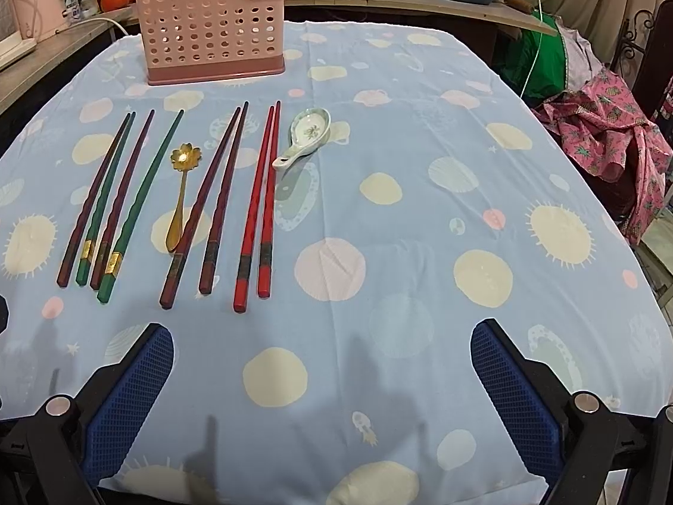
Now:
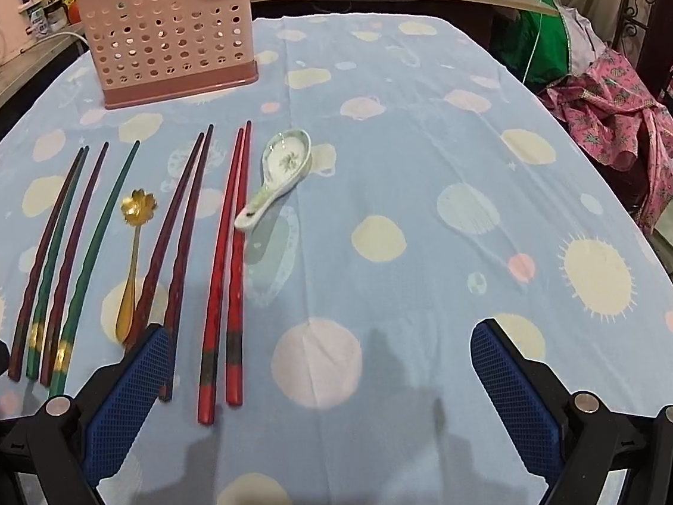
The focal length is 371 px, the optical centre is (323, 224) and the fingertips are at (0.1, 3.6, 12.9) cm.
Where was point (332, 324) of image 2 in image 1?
[344, 243]
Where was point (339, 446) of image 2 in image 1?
[346, 330]
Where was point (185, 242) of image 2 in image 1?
[226, 183]
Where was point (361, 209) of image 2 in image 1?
[368, 168]
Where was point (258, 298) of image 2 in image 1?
[285, 224]
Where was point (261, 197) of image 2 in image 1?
[290, 153]
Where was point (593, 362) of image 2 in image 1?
[554, 295]
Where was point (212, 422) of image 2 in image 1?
[244, 309]
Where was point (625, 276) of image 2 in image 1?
[585, 237]
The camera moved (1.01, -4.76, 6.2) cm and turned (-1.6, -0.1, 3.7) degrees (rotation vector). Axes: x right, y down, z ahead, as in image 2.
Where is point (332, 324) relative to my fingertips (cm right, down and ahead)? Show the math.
Match in image 1: (344, 243)
Lens distortion: small
Corrected for the turn = (344, 243) rotated by (1.6, 0.1, -3.7) degrees = (345, 231)
Shift in y = 231 - 324 = -93 px
Pixels from centre = 231 - 224 = 7 px
Depth = (focal length * move down - pixels from centre * move ahead) / shift = (371 * (-4.76) - 7 * 6.2) / (-93) = (-1765.96 - 43.4) / (-93) = -1809.36 / (-93) = 19.5 cm
Right of the camera = (x - centre x) * depth / focal length = (332 - 323) * 19.5 / 371 = 0.5 cm
Down from the camera = (y - centre y) * depth / focal length = (324 - 224) * 19.5 / 371 = 5.3 cm
From the fingertips = (right, down, depth) - fingertips = (0.5, 5.3, 19.5) - (0.1, 3.6, 12.9) = (0.4, 1.7, 6.6) cm
Would the fingertips close on that exact spot? no
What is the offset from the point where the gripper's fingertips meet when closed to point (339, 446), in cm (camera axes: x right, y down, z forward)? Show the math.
Match in image 1: (346, 330)
Lens distortion: too large to triangulate
Depth: about 14.7 cm
Right of the camera: about 0.7 cm
Down from the camera: about 10.1 cm
From the fingertips = (right, down, depth) - fingertips = (0.7, 10.1, 14.7) - (0.1, 3.6, 12.9) = (0.6, 6.5, 1.8) cm
Would the fingertips close on that exact spot? no
